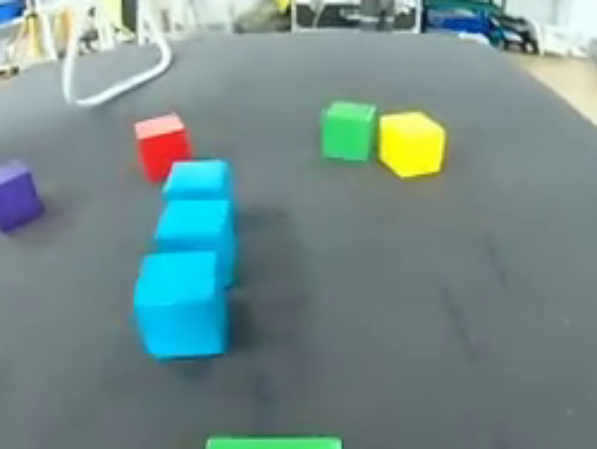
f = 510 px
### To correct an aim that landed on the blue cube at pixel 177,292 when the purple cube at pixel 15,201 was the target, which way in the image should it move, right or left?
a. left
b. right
a

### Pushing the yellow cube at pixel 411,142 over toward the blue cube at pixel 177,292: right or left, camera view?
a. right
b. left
b

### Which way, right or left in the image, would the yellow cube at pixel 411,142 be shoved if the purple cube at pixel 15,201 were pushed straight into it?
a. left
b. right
b

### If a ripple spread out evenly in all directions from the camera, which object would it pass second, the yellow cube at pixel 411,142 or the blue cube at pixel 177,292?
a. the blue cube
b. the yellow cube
b

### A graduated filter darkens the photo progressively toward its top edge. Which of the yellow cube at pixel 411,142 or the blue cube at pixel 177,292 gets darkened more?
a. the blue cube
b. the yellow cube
b

